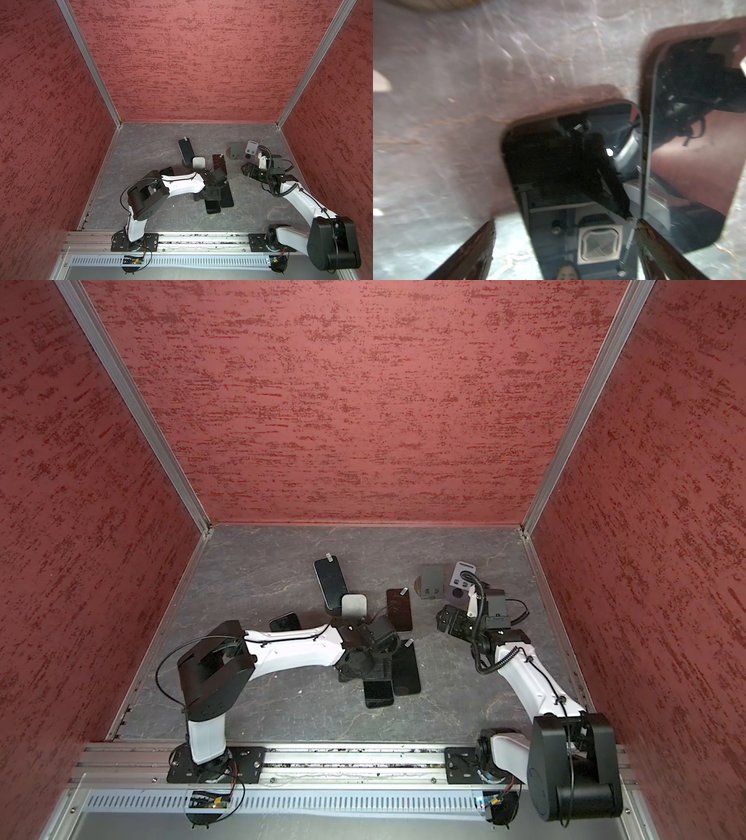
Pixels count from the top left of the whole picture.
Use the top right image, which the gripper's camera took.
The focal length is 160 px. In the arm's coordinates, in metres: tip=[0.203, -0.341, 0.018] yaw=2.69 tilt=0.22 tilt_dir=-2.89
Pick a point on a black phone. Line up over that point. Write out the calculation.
Black phone: at (573, 181)
Where the gripper would land: (563, 227)
Gap right in the image: about 0.005 m
Gap up in the image: about 0.030 m
Image right, in the arm's axes = (cos(yaw), sin(yaw)) = (cos(2.69), sin(2.69)) = (-0.900, 0.436)
Image up, in the arm's axes = (-sin(yaw), cos(yaw)) = (-0.436, -0.900)
Move = gap right * image right + gap up * image up = 0.005 * (-0.900, 0.436) + 0.030 * (-0.436, -0.900) = (-0.018, -0.025) m
Target = tip + move = (0.203, -0.341) + (-0.018, -0.025) = (0.185, -0.366) m
Length of the move = sqrt((-0.018)^2 + (-0.025)^2) = 0.031 m
Lined up to begin with (within 0.02 m)? 0.031 >= 0.02, so no
